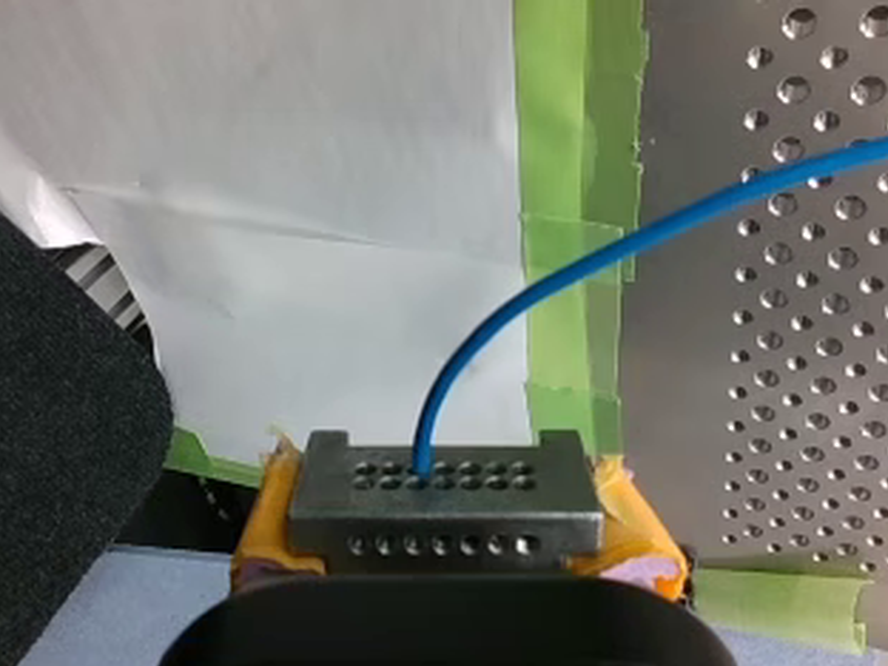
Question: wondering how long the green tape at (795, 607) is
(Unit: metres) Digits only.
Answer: 0.074

